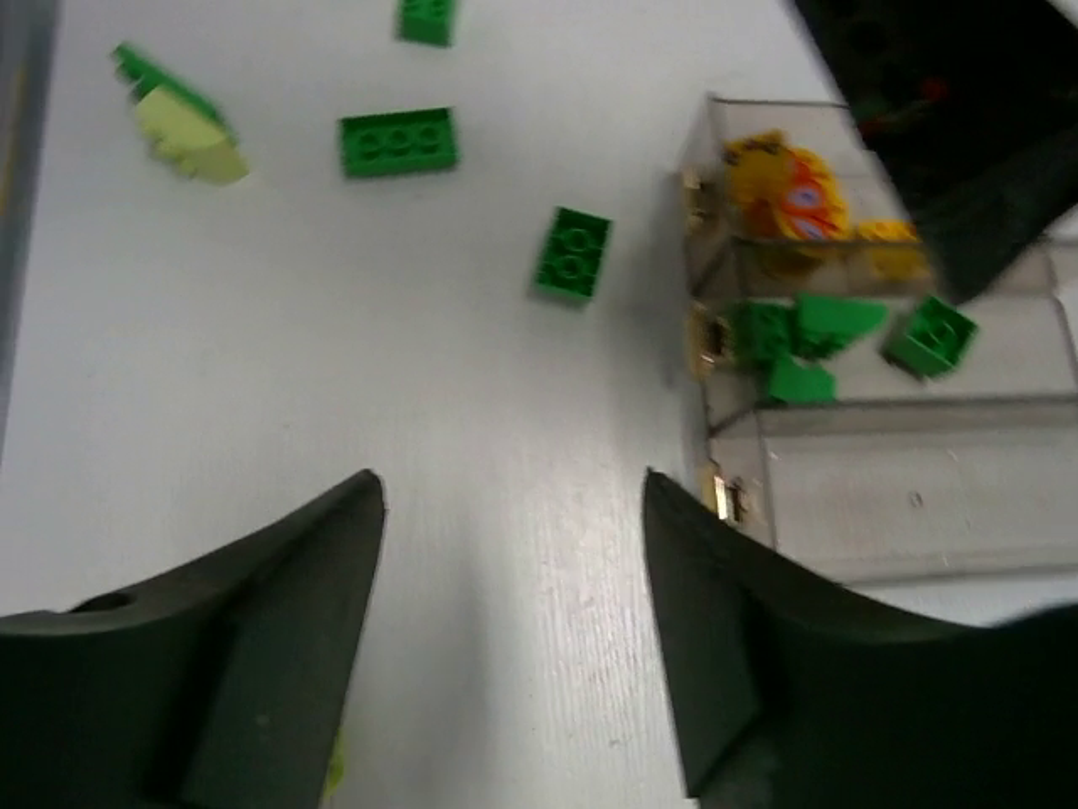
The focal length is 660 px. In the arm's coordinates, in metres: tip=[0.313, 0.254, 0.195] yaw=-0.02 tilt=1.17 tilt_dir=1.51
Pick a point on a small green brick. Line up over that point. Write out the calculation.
Small green brick: at (413, 142)
Spot straight below the gripper: (483, 551)
Error right in the picture: about -0.047 m
Error up in the picture: about 0.222 m
Picture right, in the arm's axes = (cos(yaw), sin(yaw)) = (cos(-0.02), sin(-0.02)) = (1.000, -0.020)
Picture up, in the arm's axes = (-sin(yaw), cos(yaw)) = (0.020, 1.000)
Move = error right * picture right + error up * picture up = -0.047 * (1.000, -0.020) + 0.222 * (0.020, 1.000) = (-0.043, 0.223) m
Target = tip + move = (0.313, 0.254) + (-0.043, 0.223) = (0.270, 0.477) m
Distance to move = sqrt((-0.043)^2 + 0.223^2) = 0.227 m
Lined up before moving (within 0.02 m)? 0.227 >= 0.02, so no
